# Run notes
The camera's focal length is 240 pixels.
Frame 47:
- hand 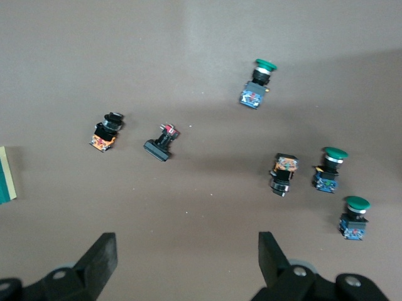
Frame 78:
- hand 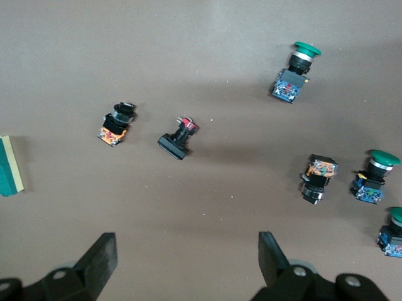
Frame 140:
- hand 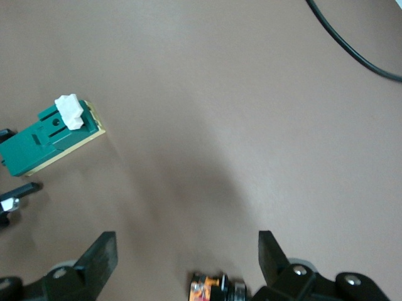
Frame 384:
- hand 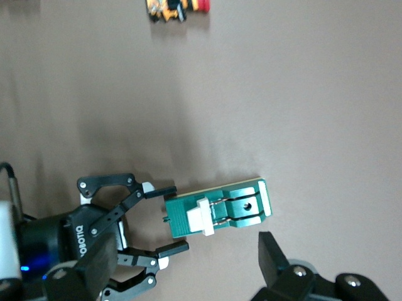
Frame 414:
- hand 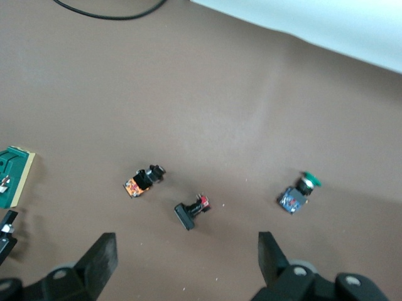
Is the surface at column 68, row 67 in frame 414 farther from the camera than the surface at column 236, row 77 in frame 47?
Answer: yes
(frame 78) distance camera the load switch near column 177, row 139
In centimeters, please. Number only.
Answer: 40.0
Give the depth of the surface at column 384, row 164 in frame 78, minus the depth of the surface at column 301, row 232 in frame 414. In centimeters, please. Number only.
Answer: -10.8
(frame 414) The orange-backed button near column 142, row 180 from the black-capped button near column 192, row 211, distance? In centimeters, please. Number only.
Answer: 10.9
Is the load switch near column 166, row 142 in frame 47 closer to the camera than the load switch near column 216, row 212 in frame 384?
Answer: no
